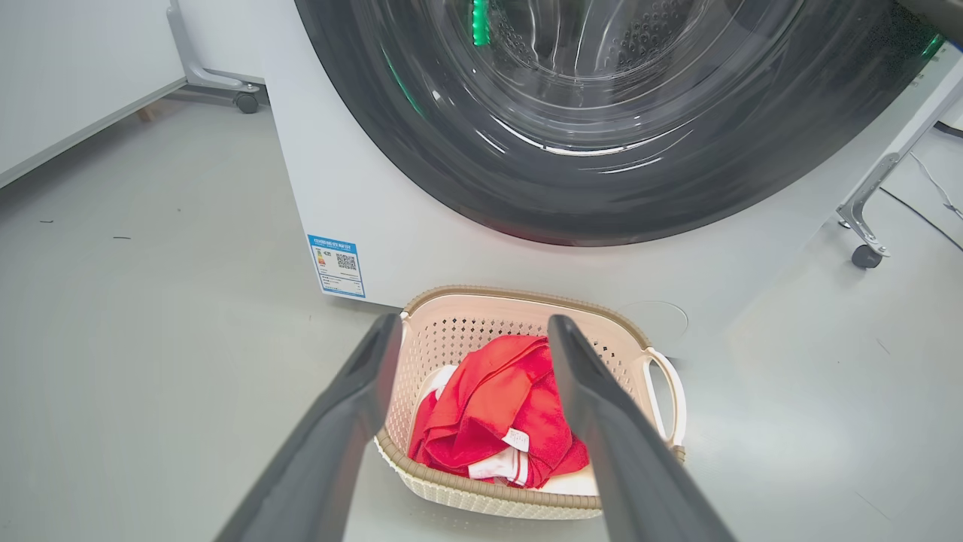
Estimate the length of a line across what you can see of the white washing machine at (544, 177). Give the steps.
True size ≈ 55.4 cm
Endpoints: (290, 177), (867, 177)
Size in the image = 867 - 290 = 577 px
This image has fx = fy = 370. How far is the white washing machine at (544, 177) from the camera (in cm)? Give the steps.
Distance from the camera = focal length × true size / size in the image = 370 × 55.4 / 577 = 35.5 cm
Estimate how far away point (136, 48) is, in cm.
67.6
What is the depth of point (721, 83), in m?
0.293
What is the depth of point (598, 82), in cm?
33.2
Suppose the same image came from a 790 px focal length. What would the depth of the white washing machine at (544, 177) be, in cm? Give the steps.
Distance from the camera = focal length × true size / size in the image = 790 × 55.4 / 577 = 75.9 cm
